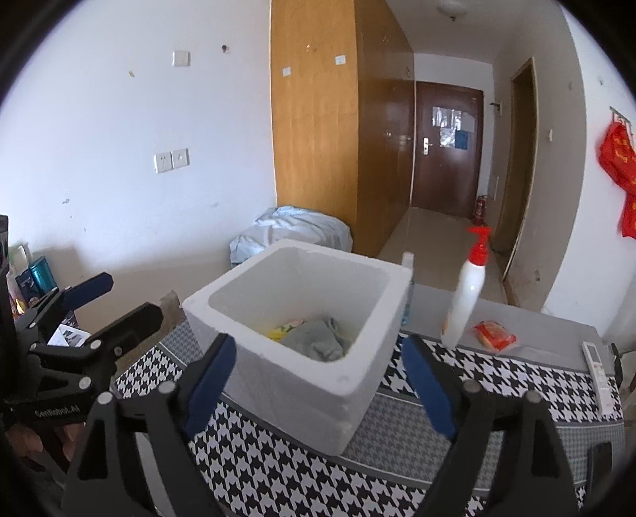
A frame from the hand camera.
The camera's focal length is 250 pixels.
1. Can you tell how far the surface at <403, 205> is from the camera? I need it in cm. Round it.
~294 cm
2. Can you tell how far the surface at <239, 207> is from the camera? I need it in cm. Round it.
~130 cm
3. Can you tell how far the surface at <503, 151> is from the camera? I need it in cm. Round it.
~190 cm
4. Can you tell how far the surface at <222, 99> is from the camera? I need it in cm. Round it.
~94 cm
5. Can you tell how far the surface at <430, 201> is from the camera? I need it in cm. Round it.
~324 cm
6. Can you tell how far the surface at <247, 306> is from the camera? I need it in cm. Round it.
~26 cm
